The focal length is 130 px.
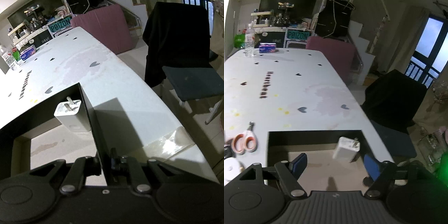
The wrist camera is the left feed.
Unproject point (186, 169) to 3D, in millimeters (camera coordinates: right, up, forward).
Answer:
(98, -74, 135)

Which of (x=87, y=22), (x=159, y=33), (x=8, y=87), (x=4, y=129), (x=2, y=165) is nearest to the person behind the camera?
(x=2, y=165)

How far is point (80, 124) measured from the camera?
6.90 inches

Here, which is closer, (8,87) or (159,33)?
(8,87)

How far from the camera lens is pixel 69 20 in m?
1.412

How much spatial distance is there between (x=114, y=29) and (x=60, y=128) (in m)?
1.732

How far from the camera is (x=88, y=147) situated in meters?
0.191

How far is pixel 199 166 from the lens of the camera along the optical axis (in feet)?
0.432

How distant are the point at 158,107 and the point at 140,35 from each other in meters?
2.184

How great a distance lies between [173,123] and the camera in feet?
0.597

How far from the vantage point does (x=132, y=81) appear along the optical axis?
0.861 feet

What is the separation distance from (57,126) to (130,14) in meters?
2.088

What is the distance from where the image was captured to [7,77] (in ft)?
2.066

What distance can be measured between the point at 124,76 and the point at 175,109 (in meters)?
0.906

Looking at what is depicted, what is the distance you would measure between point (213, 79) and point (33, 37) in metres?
2.144

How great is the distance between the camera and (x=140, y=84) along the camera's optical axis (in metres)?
0.250

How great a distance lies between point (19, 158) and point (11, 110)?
227mm

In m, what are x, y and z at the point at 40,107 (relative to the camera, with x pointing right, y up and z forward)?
(-0.113, 0.008, 0.181)

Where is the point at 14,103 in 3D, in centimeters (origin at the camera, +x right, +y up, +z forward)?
(-34.7, 3.7, 36.3)

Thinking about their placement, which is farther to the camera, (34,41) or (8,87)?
(34,41)

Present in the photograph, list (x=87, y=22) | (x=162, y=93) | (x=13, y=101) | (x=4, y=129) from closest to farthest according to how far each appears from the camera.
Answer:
(x=4, y=129), (x=13, y=101), (x=162, y=93), (x=87, y=22)

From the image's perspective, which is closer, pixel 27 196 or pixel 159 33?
pixel 27 196

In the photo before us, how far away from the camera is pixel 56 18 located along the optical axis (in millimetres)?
1346
